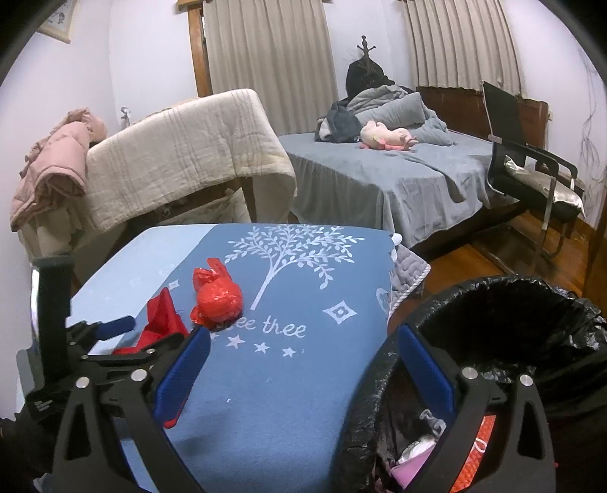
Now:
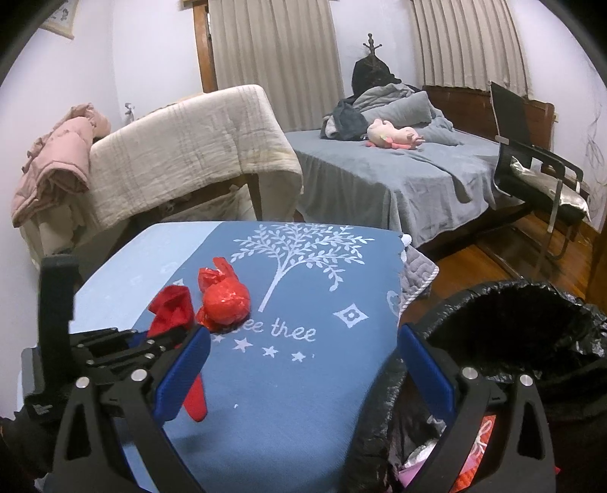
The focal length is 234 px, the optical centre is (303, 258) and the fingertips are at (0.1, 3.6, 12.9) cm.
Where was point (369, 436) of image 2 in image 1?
[357, 428]
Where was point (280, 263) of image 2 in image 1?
[272, 263]
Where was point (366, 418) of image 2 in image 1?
[355, 411]
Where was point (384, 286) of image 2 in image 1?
[373, 284]
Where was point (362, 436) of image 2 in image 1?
[351, 428]
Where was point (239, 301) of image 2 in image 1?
[232, 299]
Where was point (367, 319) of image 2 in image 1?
[355, 315]
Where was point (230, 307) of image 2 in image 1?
[223, 304]
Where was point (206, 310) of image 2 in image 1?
[201, 308]
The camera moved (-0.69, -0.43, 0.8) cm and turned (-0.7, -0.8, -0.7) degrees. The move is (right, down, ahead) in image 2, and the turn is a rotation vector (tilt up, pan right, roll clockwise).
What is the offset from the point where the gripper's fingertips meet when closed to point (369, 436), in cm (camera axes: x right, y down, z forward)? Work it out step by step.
Match in image 1: (357, 428)
Lens distortion: too large to triangulate
Depth ≈ 11.2 cm
Right of the camera ≈ 4.2 cm
Down from the camera ≈ 11.3 cm
Offset = (right, down, depth) - fingertips = (4.2, 11.3, 11.2) - (0.1, 3.6, 12.9) = (4.1, 7.7, -1.7) cm
If I closed now, would that point be between the fingertips? no
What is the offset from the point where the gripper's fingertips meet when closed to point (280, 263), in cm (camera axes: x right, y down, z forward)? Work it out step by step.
Match in image 1: (272, 263)
Lens distortion: small
With the camera's turn undone = (272, 263) rotated by (0.7, 0.8, 0.7) degrees = (275, 260)
Disparity in x = 275 - 280 = -5 px, too small to triangulate
Depth ≈ 30.6 cm
Right of the camera = (x - centre x) × depth / focal length = (280 - 303) × 30.6 / 234 = -3.0 cm
Down from the camera = (y - centre y) × depth / focal length = (263 - 258) × 30.6 / 234 = 0.7 cm
Offset = (right, down, depth) - fingertips = (-3.0, 0.7, 30.6) - (0.1, 3.6, 12.9) = (-3.1, -2.9, 17.7) cm
If I closed now, would that point be between the fingertips? no
